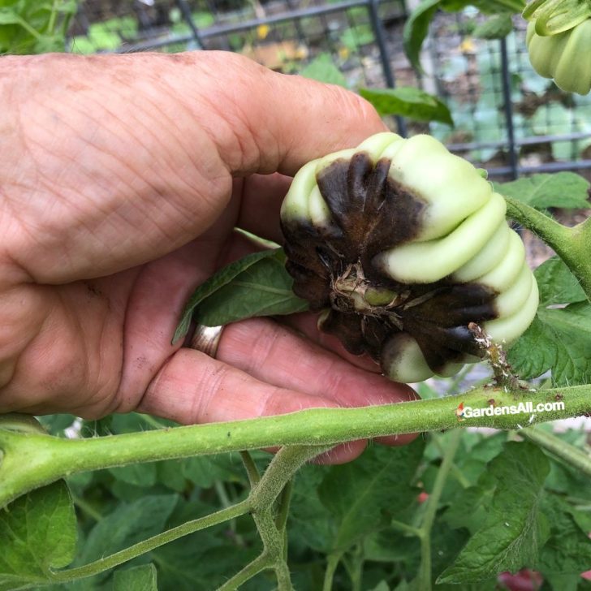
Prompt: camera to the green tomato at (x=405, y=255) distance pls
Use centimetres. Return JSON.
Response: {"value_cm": 34.5}

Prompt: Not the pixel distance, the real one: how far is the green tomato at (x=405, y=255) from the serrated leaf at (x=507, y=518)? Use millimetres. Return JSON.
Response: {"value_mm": 96}

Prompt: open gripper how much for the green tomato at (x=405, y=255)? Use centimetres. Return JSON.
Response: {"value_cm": 8.4}

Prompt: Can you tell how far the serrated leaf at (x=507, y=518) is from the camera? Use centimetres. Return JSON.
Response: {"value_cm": 37.2}

